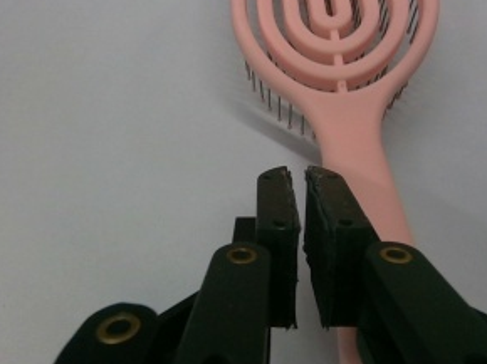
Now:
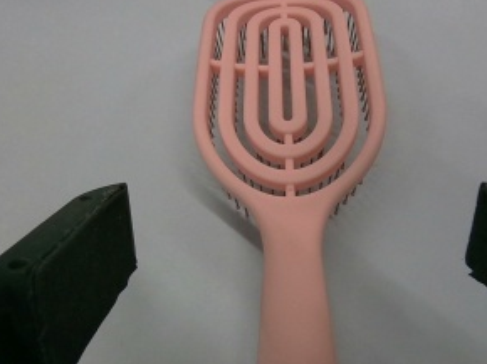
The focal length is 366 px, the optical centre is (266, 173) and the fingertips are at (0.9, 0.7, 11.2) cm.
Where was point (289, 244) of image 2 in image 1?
[347, 136]
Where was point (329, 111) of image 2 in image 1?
[375, 4]
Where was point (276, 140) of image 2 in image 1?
[321, 36]
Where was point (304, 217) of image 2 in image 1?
[359, 110]
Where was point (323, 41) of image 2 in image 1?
out of view
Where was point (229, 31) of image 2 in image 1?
out of view
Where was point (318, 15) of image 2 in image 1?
out of view
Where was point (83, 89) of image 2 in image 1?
[103, 33]
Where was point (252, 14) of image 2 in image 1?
out of view
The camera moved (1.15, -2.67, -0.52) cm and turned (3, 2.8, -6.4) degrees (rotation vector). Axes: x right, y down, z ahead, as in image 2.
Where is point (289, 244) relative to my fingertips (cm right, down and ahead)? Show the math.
Match in image 1: (347, 136)
Lens distortion: small
Without the rotation = (347, 136) rotated by (-3, -2.8, 6.4) degrees = (331, 164)
Disparity in y = 164 − 244 = -80 px
Pixels from centre = 164 − 173 = -9 px
Depth = (focal length × move down − pixels from centre × move ahead) ÷ disparity = (366 × (-2.67) − (-9) × (-0.52)) ÷ (-80) = (-977.22 − 4.68) ÷ (-80) = -981.9 ÷ (-80) = 12.3 cm
Right of the camera = (x − centre x) × depth ÷ focal length = (289 − 266) × 12.3 ÷ 366 = 0.8 cm
Down from the camera = (y − centre y) × depth ÷ focal length = (244 − 173) × 12.3 ÷ 366 = 2.4 cm
Offset = (right, down, depth) − fingertips = (0.8, 2.4, 12.3) − (0.9, 0.7, 11.2) = (-0.1, 1.7, 1.1) cm
If I closed now, would that point be between the fingertips? no
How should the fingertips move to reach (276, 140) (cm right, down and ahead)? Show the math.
Match in image 1: (321, 36)
Lens distortion: small
Without the rotation = (321, 36) rotated by (-3, -2.8, 6.4) degrees = (316, 64)
Disparity in y = 64 − 140 = -76 px
Pixels from centre = 64 − 173 = -109 px
Depth = (focal length × move down − pixels from centre × move ahead) ÷ disparity = (366 × (-2.67) − (-109) × (-0.52)) ÷ (-76) = (-977.22 − 56.68) ÷ (-76) = -1033.9 ÷ (-76) = 13.6 cm
Right of the camera = (x − centre x) × depth ÷ focal length = (276 − 266) × 13.6 ÷ 366 = 0.4 cm
Down from the camera = (y − centre y) × depth ÷ focal length = (140 − 173) × 13.6 ÷ 366 = -1.2 cm
Offset = (right, down, depth) − fingertips = (0.4, -1.2, 13.6) − (0.9, 0.7, 11.2) = (-0.5, -1.9, 2.4) cm
If I closed now, would that point be between the fingertips? no
